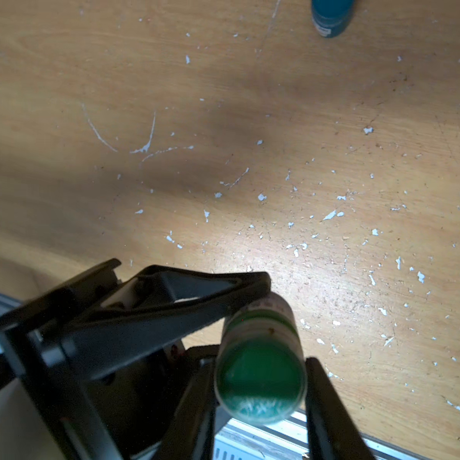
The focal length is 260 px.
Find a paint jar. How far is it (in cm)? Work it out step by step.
Pixel: (261, 368)
Endpoints: (215, 368), (302, 352)
Span in the image = sqrt((302 - 215)^2 + (368 - 352)^2) = 88 px
Actual span ≈ 3.0 cm
Depth = focal length * actual span / span in the image = 260 * 3.0 / 88 = 8.9 cm
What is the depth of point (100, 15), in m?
0.275
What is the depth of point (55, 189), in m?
0.340
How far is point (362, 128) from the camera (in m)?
0.238
